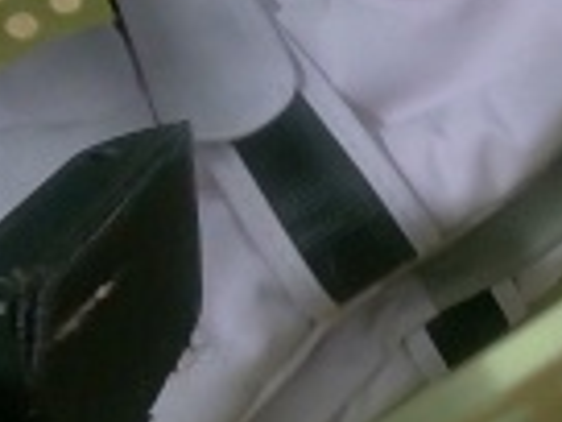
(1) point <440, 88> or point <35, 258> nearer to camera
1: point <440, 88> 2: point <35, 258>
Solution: 2: point <35, 258>
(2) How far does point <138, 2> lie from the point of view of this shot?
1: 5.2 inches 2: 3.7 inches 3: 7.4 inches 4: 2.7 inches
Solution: 3: 7.4 inches
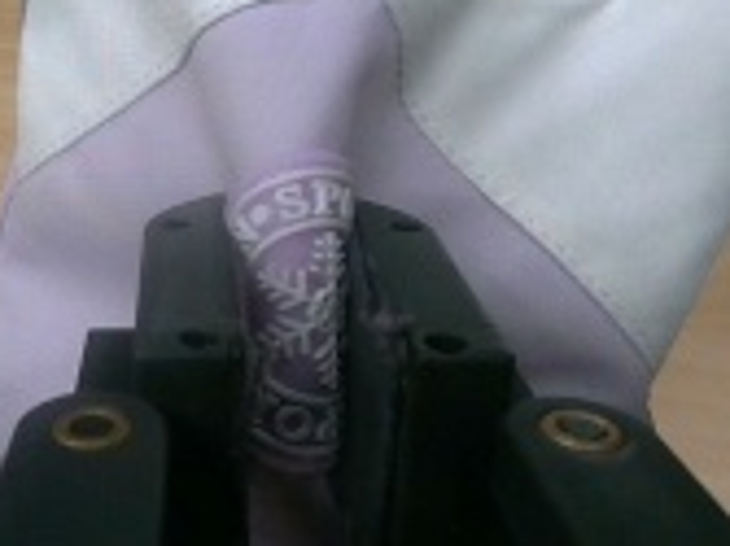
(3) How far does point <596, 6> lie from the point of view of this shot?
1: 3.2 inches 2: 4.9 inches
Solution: 2: 4.9 inches
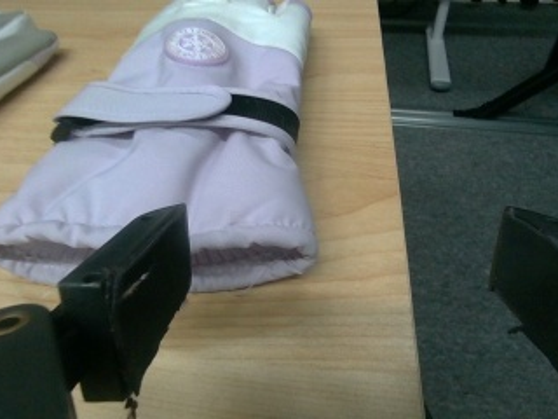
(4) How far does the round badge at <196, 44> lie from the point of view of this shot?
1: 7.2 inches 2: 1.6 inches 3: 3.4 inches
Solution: 1: 7.2 inches
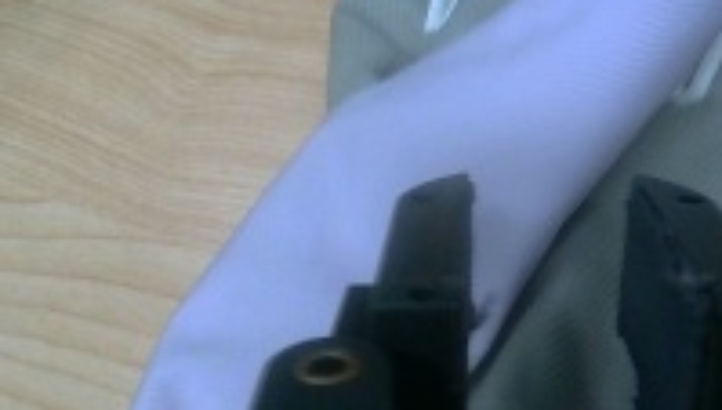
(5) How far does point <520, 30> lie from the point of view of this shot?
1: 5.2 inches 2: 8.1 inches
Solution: 1: 5.2 inches
